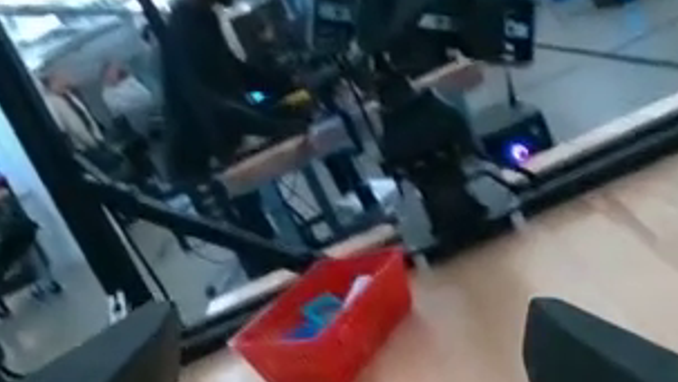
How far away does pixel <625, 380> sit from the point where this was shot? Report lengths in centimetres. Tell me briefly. Seen from the camera, pixel <625, 380> lies at a depth of 8.1 centimetres.
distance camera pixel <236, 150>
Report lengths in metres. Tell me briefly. The estimated depth of pixel <236, 150> from the camera is 2.267 metres.
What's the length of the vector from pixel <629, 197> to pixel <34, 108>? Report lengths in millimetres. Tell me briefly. As the crow flies, pixel <629, 197> to pixel <34, 108> is 604 millimetres.
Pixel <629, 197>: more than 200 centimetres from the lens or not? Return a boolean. false
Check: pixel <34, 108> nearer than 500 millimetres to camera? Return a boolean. false
